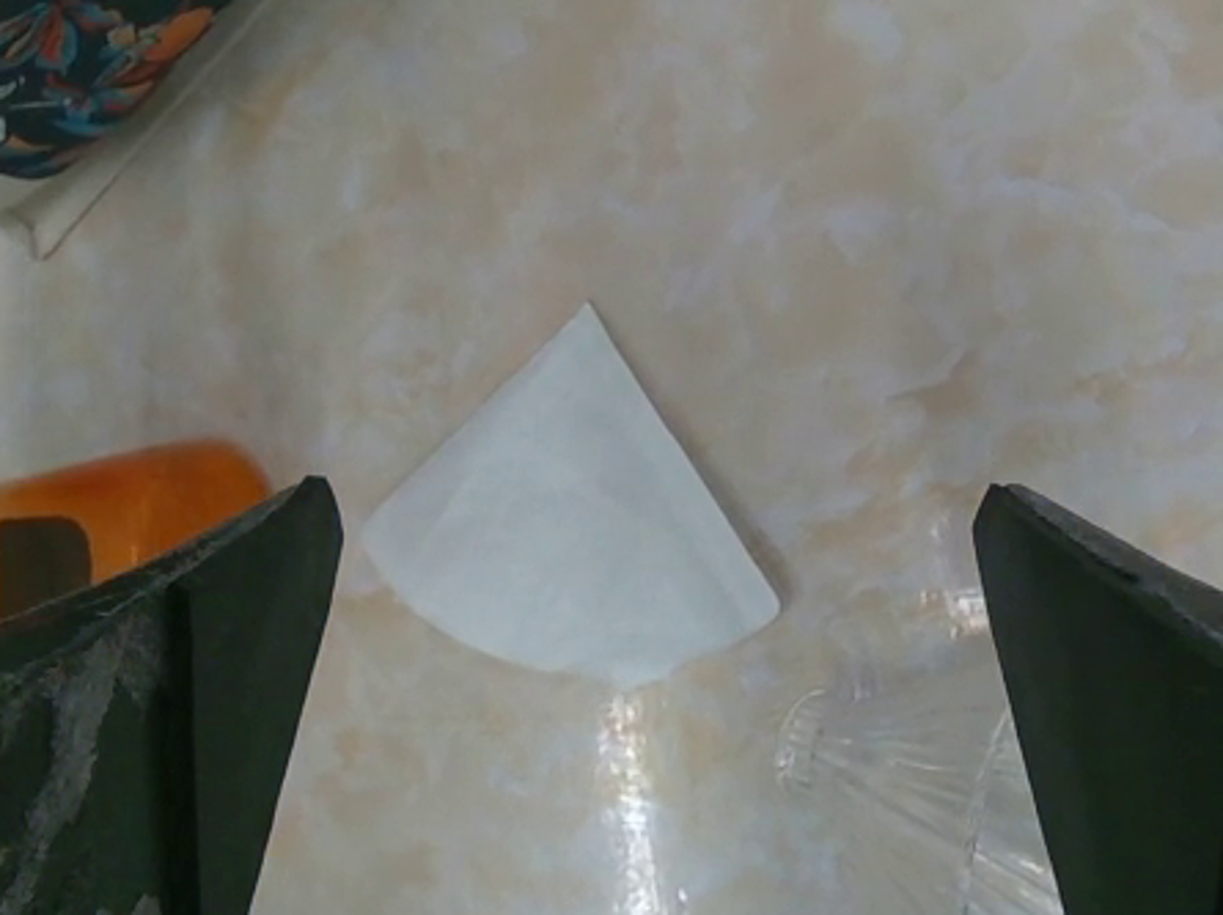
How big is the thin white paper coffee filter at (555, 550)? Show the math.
Physical size ≈ 10.3 cm
Edge pixels: (473, 421), (642, 685)
Size in the image = √((642 - 473)² + (685 - 421)²) = 313 px
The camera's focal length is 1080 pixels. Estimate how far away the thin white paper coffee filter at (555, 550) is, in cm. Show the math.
Distance = focal length · physical size / size in the image = 1080 · 10.3 / 313 = 35.5 cm
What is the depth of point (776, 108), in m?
0.325
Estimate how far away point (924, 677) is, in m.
0.294
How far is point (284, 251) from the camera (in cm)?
41.2
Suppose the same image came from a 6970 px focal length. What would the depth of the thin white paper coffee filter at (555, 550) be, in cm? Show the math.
Distance = focal length · physical size / size in the image = 6970 · 10.3 / 313 = 229.4 cm
